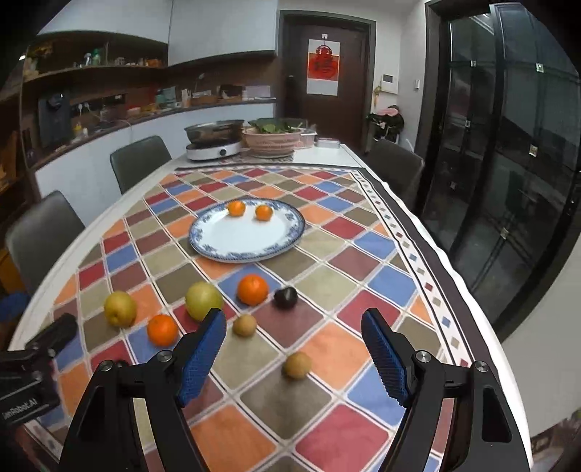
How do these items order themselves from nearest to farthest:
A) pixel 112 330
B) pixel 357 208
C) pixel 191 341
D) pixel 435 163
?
pixel 191 341 → pixel 112 330 → pixel 357 208 → pixel 435 163

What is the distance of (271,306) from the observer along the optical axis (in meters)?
0.278

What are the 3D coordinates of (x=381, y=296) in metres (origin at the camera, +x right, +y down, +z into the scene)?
(0.123, 0.065, 0.295)

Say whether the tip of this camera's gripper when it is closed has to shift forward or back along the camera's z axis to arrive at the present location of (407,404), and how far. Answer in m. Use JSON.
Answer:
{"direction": "back", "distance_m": 0.076}

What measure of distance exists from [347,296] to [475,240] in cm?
136.7

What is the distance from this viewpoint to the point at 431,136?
4.650ft

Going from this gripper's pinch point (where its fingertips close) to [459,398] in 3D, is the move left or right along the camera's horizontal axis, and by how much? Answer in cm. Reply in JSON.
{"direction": "right", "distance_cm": 6.1}

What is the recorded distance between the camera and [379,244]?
15.51 inches

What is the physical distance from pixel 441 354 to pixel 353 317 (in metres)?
0.131

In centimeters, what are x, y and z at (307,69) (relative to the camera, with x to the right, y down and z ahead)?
(14.1, -186.3, 175.6)

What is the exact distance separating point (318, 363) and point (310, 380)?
0.022 meters

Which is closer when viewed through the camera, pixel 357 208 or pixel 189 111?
pixel 357 208

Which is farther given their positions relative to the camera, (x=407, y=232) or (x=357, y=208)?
(x=357, y=208)

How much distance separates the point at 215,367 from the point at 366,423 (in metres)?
0.166

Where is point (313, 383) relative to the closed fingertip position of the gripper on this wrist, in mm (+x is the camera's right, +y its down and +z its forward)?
(19, 99, 70)

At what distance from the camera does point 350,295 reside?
0.297 metres

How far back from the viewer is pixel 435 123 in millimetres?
1343

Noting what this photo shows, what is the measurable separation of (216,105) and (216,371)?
208.9cm

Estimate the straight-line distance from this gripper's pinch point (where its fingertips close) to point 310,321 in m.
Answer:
0.143

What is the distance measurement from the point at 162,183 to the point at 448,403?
0.862m

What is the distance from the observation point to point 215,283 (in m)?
0.305

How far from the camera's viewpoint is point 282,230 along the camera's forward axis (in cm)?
40.7

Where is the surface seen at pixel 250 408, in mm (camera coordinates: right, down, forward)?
(-42, 152, 174)

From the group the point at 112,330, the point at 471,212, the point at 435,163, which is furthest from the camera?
the point at 435,163

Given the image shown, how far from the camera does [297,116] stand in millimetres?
2076

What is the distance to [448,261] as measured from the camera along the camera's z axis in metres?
0.355
